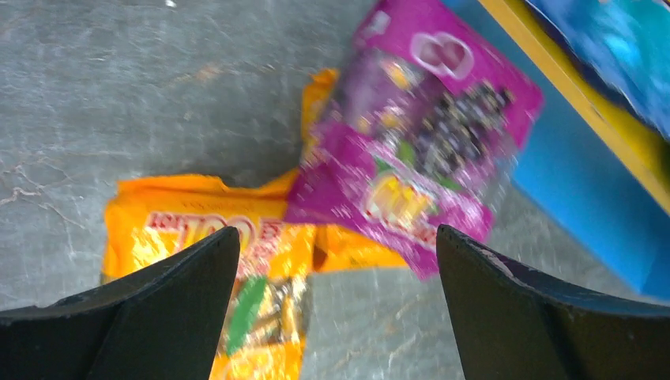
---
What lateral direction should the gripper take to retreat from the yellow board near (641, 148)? left
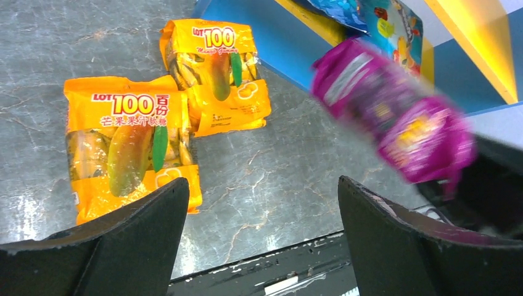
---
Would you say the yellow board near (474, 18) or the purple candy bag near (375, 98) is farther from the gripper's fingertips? the yellow board
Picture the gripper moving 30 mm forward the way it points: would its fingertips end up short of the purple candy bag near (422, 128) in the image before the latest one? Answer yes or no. yes
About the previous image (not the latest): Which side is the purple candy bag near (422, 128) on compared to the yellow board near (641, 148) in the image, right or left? left
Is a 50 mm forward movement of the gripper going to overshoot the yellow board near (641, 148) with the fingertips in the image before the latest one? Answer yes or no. no
